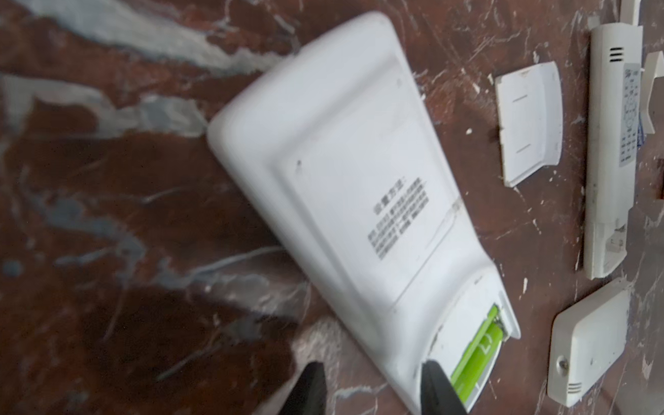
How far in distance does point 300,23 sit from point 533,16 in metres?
0.130

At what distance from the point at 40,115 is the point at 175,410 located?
0.216 ft

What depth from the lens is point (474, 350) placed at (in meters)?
0.125

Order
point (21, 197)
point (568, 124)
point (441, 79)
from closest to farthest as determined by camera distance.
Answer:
point (21, 197) < point (441, 79) < point (568, 124)

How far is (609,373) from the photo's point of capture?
29.6 cm

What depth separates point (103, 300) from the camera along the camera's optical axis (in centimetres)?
7.7

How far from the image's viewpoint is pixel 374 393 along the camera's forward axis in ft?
0.411

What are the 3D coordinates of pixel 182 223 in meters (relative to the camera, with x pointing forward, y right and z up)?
(0.083, -0.033, -0.003)

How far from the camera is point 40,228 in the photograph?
0.070m

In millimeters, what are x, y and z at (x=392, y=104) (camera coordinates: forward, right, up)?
(89, 16, 26)

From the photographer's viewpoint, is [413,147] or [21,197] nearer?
[21,197]

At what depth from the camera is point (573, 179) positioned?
19.9cm

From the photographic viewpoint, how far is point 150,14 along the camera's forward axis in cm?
7.3

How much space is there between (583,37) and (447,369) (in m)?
0.198

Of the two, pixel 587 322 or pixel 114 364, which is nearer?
pixel 114 364

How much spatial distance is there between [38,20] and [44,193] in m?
0.029

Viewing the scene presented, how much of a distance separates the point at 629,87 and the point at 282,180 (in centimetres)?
23.6

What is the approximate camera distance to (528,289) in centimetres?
18.3

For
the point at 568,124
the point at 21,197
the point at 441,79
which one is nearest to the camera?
the point at 21,197

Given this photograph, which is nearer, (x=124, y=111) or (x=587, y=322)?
(x=124, y=111)

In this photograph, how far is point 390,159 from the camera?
0.298ft

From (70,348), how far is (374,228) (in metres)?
0.068

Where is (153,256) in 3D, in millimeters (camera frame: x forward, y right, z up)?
(81, -38, -10)
